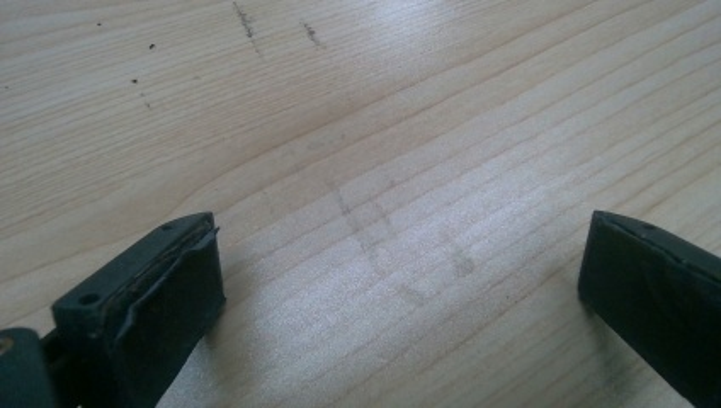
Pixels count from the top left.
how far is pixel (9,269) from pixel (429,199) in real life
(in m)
roughly 0.119 metres
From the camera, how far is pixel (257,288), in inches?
roughly 3.9 inches
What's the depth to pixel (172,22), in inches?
roughly 5.7 inches
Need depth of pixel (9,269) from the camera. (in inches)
roughly 4.0 inches
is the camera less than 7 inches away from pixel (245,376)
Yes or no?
yes
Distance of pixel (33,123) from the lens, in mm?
roughly 123 millimetres
